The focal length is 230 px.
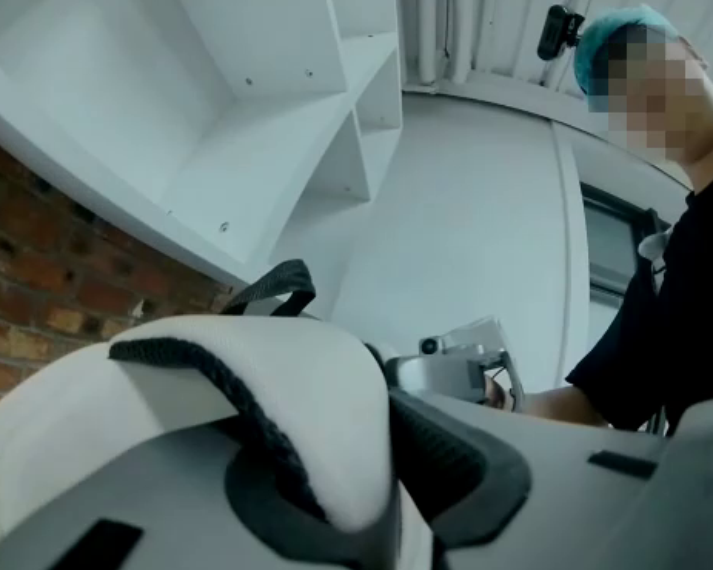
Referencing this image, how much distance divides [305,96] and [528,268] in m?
0.898

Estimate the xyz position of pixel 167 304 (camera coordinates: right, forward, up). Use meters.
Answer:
(-0.401, 0.424, -0.043)

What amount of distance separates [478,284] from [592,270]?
2.713 feet

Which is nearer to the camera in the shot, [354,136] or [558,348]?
[354,136]

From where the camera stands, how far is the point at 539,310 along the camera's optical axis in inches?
27.55

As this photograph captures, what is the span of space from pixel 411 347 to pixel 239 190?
679mm

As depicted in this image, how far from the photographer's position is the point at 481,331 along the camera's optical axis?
0.193 meters

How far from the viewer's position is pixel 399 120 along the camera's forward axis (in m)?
0.610

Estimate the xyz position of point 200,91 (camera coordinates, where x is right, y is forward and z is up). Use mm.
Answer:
(-271, 285, 322)

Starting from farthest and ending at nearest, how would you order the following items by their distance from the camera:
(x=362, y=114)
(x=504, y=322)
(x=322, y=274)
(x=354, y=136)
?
(x=504, y=322), (x=362, y=114), (x=322, y=274), (x=354, y=136)

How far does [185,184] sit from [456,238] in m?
0.849

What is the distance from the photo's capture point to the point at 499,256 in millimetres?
788

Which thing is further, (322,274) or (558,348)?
(558,348)

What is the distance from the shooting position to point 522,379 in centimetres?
64.7

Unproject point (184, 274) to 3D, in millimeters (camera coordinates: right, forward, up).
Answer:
(-375, 448, 19)

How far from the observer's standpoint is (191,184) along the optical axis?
29.2 centimetres

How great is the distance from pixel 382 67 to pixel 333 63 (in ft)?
1.088

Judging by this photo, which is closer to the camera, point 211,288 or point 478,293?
point 211,288

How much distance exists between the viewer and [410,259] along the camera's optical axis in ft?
2.793

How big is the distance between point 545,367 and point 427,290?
51.0 cm

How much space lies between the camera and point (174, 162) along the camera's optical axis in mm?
301

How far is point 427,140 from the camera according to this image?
1033 mm

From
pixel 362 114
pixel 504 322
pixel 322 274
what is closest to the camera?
pixel 322 274
